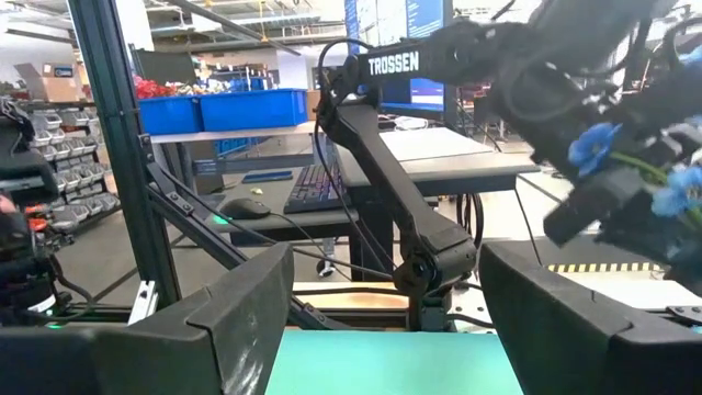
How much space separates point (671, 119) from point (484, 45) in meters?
0.149

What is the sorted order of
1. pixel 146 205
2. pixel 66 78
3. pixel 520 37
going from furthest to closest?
pixel 66 78
pixel 146 205
pixel 520 37

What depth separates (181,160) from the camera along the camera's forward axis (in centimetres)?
266.6

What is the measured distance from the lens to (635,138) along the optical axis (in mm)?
244

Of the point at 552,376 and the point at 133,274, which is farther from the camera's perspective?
the point at 133,274

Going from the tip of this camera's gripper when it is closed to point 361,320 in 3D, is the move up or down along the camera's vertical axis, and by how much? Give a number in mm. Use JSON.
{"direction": "down", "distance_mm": 157}

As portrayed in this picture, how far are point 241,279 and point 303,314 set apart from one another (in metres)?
0.415

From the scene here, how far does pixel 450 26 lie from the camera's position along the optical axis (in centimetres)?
33.6

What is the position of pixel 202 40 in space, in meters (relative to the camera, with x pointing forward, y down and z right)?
(4.281, -1.926, -1.858)

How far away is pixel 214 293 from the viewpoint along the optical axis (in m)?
0.072

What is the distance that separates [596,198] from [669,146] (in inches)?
2.43

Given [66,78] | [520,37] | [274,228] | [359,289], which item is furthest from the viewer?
[66,78]

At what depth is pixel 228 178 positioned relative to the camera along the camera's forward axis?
3.096 metres

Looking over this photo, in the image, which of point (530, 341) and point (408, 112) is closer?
point (530, 341)

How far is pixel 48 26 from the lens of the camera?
148.99 inches

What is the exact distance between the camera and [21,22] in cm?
367.3

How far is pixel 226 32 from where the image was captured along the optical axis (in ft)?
13.942

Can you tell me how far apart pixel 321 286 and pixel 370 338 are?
0.501 feet

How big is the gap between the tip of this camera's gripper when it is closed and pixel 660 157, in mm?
237

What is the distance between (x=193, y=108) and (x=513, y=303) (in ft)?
7.109

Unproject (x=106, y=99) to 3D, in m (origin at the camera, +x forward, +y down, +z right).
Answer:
(0.396, -0.112, -0.280)

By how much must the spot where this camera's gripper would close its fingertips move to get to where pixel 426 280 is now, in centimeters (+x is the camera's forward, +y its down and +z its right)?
(31.0, 7.7, 7.3)

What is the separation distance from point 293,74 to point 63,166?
2571 mm

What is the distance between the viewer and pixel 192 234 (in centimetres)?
44.6

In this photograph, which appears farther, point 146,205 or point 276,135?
point 276,135

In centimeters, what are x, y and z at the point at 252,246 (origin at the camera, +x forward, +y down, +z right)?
(73.8, 9.8, -21.3)

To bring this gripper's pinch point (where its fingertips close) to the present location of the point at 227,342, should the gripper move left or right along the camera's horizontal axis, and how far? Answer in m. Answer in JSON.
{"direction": "left", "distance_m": 0.033}
